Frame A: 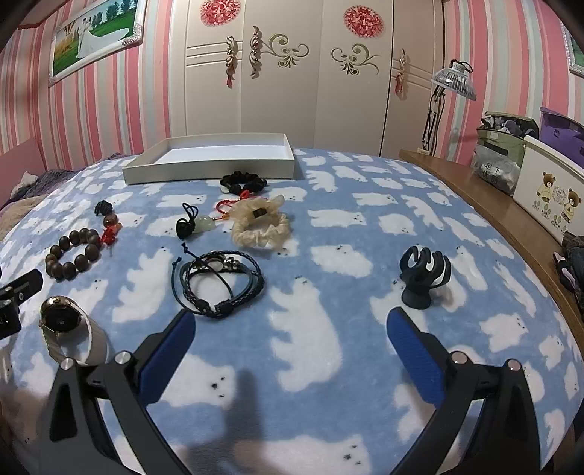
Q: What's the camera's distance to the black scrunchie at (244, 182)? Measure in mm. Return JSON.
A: {"answer_mm": 352}
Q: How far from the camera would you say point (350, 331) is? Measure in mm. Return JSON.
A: {"answer_mm": 161}
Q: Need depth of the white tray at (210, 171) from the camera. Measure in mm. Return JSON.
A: {"answer_mm": 366}
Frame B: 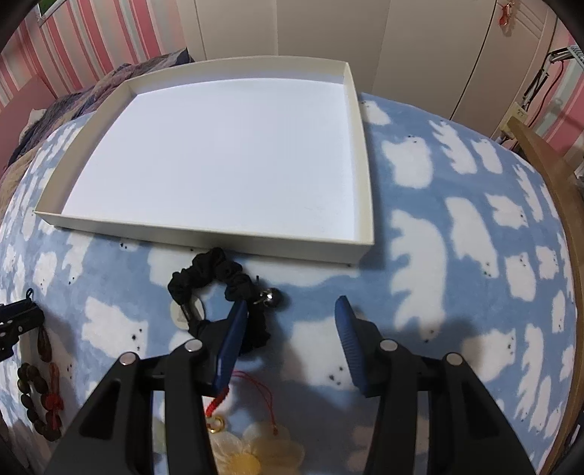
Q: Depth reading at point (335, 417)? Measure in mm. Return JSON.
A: {"answer_mm": 109}
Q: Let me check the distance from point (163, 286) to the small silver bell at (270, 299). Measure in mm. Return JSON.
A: {"answer_mm": 77}
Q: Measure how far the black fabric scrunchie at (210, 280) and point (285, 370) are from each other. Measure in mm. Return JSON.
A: {"answer_mm": 73}
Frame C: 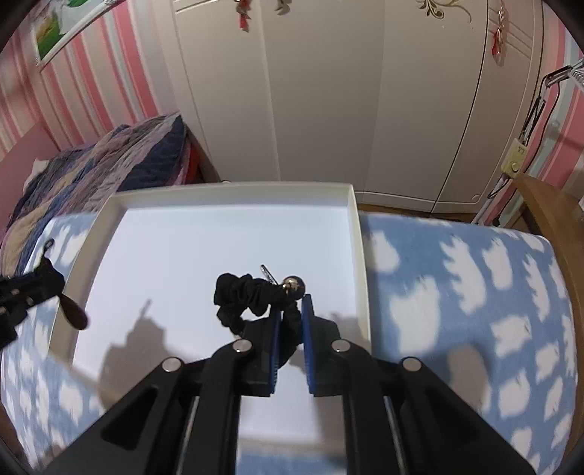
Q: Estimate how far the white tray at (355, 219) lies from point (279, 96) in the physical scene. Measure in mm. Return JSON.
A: {"answer_mm": 733}
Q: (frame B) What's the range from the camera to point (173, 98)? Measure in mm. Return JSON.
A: {"answer_mm": 235}
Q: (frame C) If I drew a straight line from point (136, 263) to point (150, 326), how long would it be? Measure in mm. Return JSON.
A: {"answer_mm": 84}
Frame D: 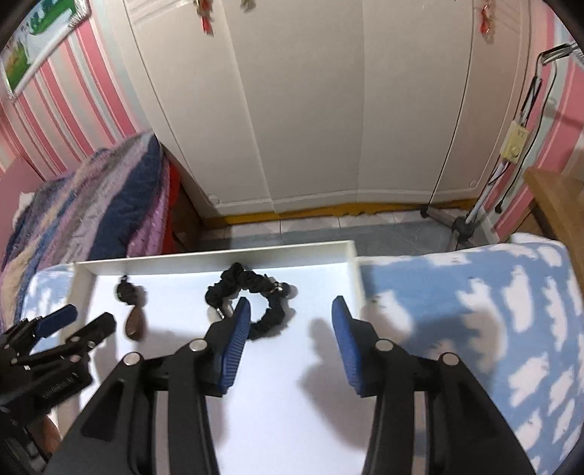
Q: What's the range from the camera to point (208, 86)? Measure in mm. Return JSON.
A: {"answer_mm": 612}
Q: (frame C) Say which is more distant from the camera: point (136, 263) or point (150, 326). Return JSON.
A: {"answer": "point (136, 263)"}
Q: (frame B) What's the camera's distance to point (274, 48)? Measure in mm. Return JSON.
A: {"answer_mm": 683}
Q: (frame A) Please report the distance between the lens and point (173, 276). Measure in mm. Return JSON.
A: {"answer_mm": 189}
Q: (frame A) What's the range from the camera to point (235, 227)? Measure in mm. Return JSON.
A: {"answer_mm": 242}
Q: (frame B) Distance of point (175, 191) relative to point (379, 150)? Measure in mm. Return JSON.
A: {"answer_mm": 183}
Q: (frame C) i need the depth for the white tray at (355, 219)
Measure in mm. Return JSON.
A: {"answer_mm": 213}
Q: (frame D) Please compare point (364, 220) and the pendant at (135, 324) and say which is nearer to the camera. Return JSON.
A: {"answer": "pendant at (135, 324)"}
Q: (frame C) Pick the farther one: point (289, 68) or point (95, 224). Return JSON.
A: {"answer": "point (289, 68)"}
